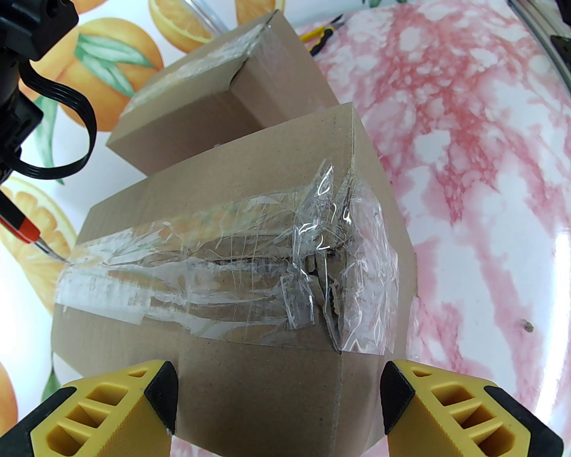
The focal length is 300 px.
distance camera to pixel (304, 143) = 108 millimeters
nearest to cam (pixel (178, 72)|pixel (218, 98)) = pixel (218, 98)
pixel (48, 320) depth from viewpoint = 398 millimeters
